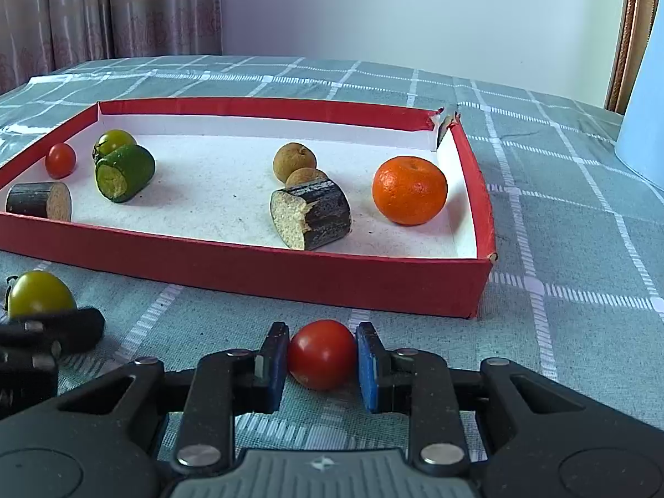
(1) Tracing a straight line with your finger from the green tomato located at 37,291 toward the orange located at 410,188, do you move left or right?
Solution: right
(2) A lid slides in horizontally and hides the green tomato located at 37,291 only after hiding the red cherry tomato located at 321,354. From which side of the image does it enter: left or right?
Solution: right
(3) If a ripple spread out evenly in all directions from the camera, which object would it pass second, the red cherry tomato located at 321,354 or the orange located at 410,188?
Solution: the orange
